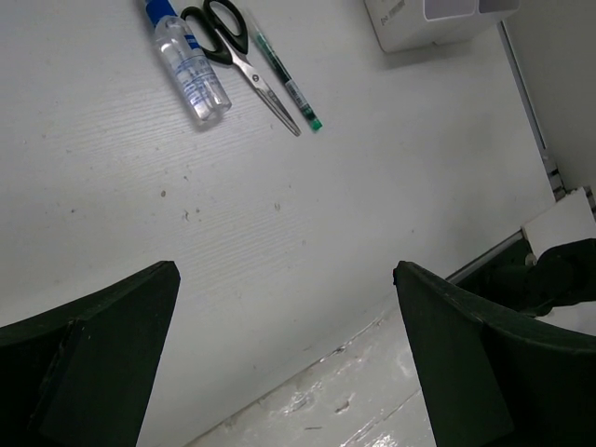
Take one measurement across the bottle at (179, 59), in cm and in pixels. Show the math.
Actual span ≈ 3.5 cm
Endpoints: (167, 67), (200, 48)
Span in the image = √((200 - 167)² + (67 - 48)²) = 38 px
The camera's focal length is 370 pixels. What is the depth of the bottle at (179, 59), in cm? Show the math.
Distance = focal length × actual span / span in the image = 370 × 3.5 / 38 = 34.1 cm
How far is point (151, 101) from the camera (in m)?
0.322
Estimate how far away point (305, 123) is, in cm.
39.1
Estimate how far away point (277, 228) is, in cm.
36.4
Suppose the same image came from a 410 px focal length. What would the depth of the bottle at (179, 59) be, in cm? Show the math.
Distance = focal length × actual span / span in the image = 410 × 3.5 / 38 = 37.8 cm
